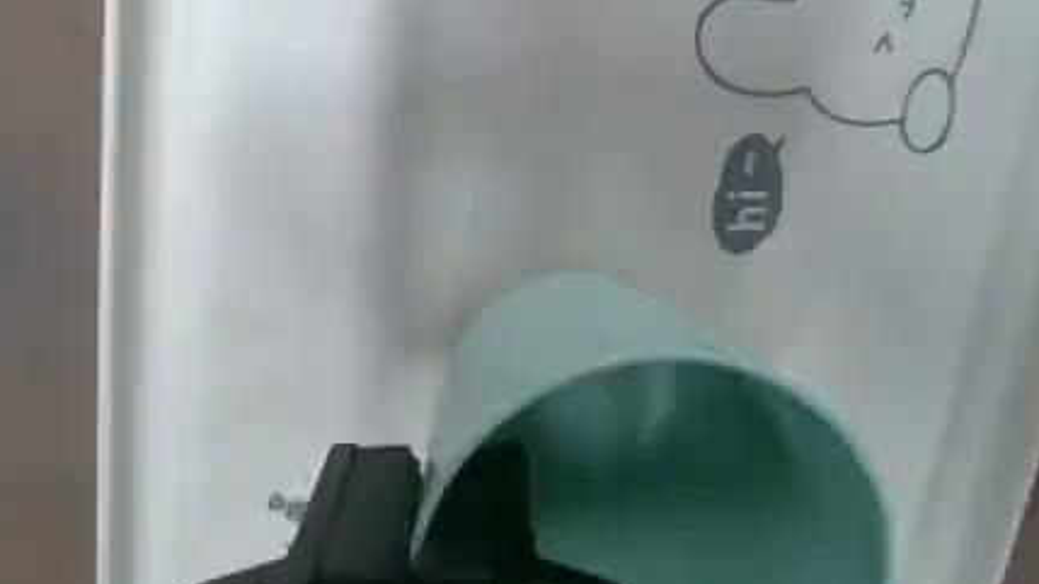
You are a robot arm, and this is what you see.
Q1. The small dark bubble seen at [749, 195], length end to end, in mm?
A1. 27 millimetres

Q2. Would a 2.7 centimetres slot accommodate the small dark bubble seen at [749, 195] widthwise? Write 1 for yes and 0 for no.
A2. 1

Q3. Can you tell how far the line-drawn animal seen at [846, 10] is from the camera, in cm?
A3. 20.5 centimetres

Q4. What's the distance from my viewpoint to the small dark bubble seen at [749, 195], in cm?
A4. 21.5 centimetres

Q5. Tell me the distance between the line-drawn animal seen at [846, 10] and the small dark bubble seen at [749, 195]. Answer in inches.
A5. 1.8 inches

